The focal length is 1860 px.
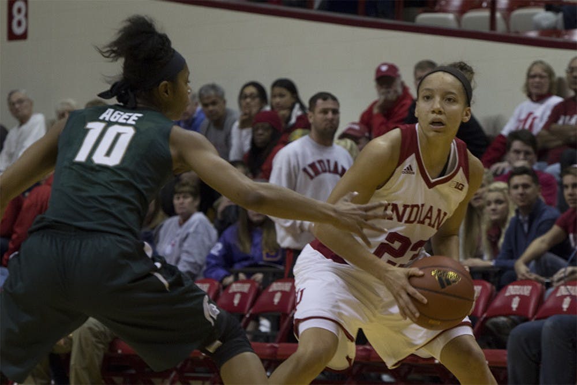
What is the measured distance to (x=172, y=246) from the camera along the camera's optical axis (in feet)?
50.8

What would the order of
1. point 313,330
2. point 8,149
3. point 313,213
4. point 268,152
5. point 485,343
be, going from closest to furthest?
point 313,213 → point 313,330 → point 485,343 → point 268,152 → point 8,149

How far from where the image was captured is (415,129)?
8.35 metres

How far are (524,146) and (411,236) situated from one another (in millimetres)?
6991

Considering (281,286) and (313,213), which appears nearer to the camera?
(313,213)

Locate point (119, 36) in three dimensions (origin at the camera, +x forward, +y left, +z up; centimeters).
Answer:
(741, 67, 62)

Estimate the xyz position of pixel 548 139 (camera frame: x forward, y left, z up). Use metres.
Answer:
(15.87, -2.22, 0.45)

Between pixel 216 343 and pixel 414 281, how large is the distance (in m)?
0.95

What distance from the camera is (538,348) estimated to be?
11.3m

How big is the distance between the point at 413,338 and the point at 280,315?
554cm

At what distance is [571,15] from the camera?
60.3 feet

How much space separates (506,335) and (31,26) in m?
14.2

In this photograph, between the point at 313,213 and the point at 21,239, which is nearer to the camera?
the point at 313,213

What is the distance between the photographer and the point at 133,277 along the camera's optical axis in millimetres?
6637

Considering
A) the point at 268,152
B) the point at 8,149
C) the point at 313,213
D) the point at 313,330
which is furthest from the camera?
the point at 8,149

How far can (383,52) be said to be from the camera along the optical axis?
19.9 metres

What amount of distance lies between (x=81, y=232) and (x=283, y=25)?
14.7m

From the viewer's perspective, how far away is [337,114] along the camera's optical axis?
13.8m

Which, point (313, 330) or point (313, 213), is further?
point (313, 330)

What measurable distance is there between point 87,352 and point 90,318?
0.38 meters

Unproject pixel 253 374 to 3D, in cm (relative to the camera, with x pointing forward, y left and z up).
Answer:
(696, 13, -68)

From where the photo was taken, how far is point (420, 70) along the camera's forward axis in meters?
15.9

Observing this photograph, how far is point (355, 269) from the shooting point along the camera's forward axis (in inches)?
328
